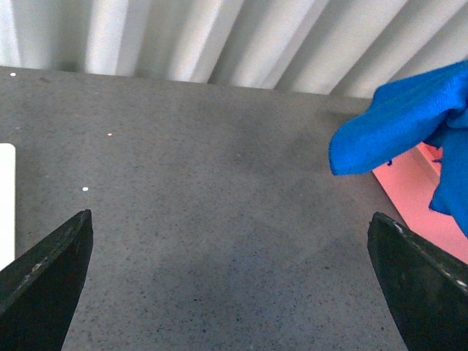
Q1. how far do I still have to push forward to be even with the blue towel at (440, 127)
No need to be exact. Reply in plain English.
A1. Only counting the approach direction, the blue towel is forward of the fingertip plane by 22 cm.

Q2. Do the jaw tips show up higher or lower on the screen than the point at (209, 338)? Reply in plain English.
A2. The jaw tips are higher in the image.

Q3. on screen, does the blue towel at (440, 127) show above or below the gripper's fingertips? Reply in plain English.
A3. In the photo, the blue towel at (440, 127) is above the gripper's fingertips.

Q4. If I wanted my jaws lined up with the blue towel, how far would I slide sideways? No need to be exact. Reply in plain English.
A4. The lateral move that lines the hand up with the blue towel is 23 cm right.

